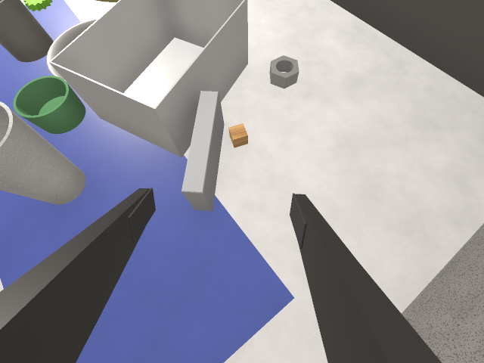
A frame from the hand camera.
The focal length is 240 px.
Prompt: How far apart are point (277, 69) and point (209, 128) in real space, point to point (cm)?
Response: 17.5

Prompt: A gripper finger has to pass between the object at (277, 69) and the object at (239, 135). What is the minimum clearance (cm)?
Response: 9.4

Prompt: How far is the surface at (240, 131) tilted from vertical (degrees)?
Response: 90

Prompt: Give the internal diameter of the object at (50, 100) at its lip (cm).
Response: 6.2

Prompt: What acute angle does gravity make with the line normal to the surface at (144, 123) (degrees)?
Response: 90

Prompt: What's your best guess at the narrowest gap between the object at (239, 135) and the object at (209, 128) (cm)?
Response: 0.9

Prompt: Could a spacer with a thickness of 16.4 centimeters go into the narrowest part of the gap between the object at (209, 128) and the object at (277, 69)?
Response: nope

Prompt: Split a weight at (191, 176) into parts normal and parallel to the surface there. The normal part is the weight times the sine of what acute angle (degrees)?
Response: 90

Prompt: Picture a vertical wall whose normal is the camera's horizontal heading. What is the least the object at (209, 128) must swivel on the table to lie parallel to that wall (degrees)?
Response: 85

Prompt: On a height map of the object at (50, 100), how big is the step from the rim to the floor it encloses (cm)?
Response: 3.1

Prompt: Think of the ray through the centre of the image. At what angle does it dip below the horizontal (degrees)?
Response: 67

